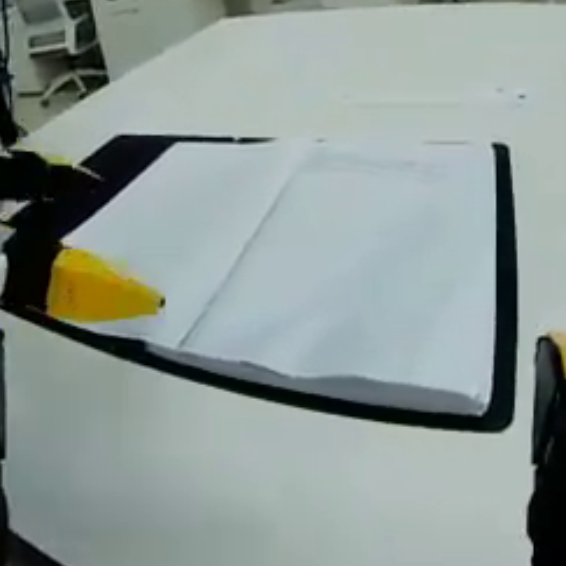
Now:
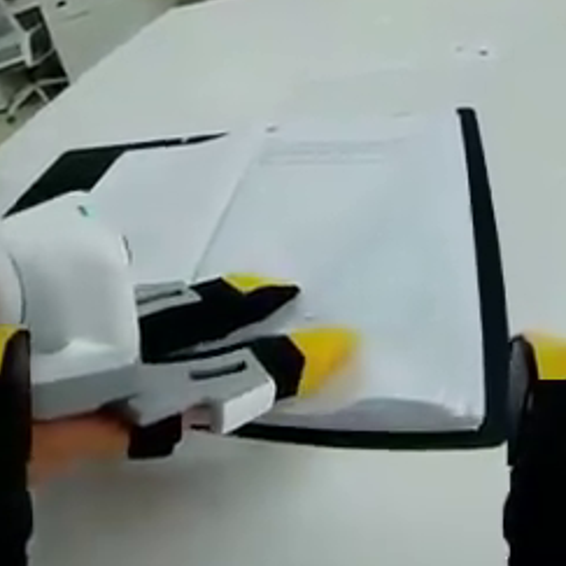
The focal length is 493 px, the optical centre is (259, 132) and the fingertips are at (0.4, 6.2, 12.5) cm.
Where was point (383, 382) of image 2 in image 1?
[401, 368]
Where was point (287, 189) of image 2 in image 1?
[329, 195]
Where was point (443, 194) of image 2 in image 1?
[472, 215]
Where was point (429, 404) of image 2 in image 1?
[440, 390]
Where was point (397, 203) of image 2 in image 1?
[429, 219]
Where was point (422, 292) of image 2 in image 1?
[445, 296]
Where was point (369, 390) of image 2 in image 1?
[387, 373]
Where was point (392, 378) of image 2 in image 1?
[409, 365]
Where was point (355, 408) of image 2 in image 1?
[372, 387]
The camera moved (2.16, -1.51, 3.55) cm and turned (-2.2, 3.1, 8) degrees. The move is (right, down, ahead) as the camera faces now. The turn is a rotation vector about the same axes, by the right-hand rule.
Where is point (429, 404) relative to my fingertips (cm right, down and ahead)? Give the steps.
Same point in image 1: (440, 390)
Lens distortion: too large to triangulate
Depth: about 19.2 cm
Right of the camera: about 7.8 cm
Down from the camera: about 12.5 cm
From the fingertips = (right, down, depth) - fingertips = (7.8, 12.5, 19.2) - (0.4, 6.2, 12.5) = (7.4, 6.3, 6.7) cm
Would closing now pinch that exact spot? no
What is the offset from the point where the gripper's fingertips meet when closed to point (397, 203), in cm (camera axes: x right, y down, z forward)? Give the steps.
Same point in image 1: (429, 219)
Lens distortion: small
With the camera's turn undone = (429, 219) rotated by (2.2, -3.1, -8) degrees = (408, 176)
Disparity in y = 176 - 203 = -27 px
Pixels from centre = 176 - 132 = 44 px
Depth = (focal length * move down - pixels from centre * move ahead) / disparity = (493 * (-1.51) - 44 * 3.55) / (-27) = (-744.43 - 156.2) / (-27) = -900.63 / (-27) = 33.4 cm
Right of the camera: about 9.6 cm
Down from the camera: about 5.0 cm
From the fingertips = (right, down, depth) - fingertips = (9.6, 5.0, 33.4) - (0.4, 6.2, 12.5) = (9.2, -1.2, 20.9) cm
Would closing now pinch that exact spot? no
